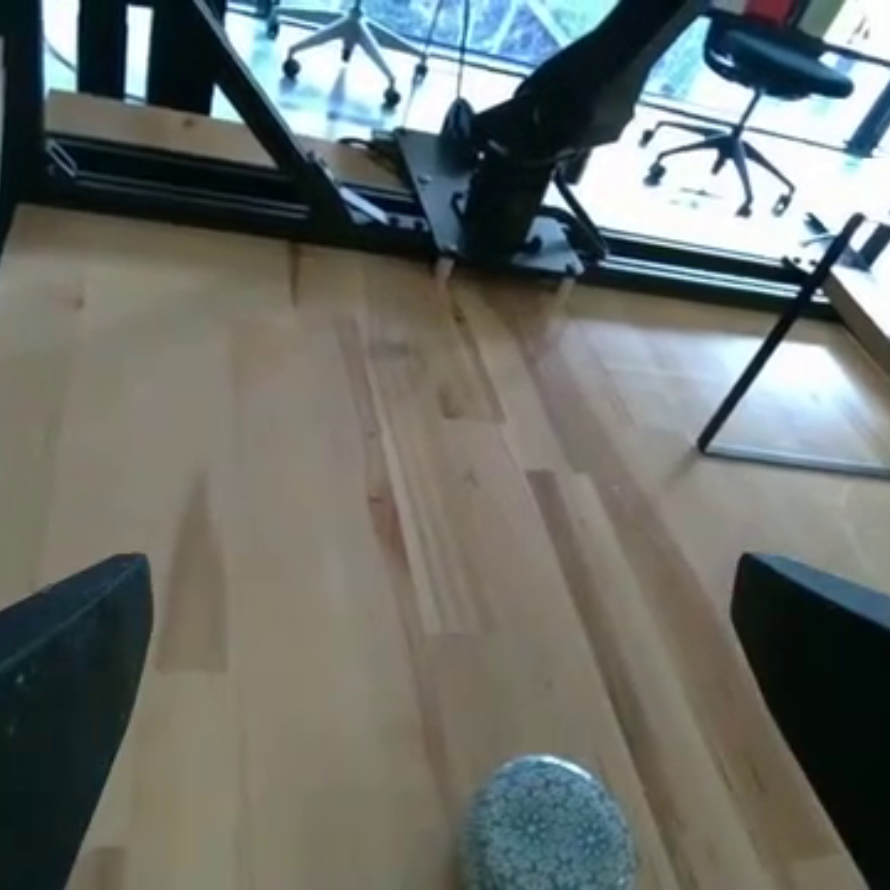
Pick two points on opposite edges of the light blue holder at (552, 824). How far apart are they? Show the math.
Actual size ~ 6.2 cm
Edges: (466, 822), (626, 822)
Size in the image = 626 - 466 = 160 px
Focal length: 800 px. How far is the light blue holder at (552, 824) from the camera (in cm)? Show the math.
Depth = focal length * actual size / size in the image = 800 * 6.2 / 160 = 31.0 cm
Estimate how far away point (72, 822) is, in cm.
8.4
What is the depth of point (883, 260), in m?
0.48
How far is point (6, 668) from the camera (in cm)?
7.1
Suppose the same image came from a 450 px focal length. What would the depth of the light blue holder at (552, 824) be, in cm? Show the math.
Depth = focal length * actual size / size in the image = 450 * 6.2 / 160 = 17.4 cm
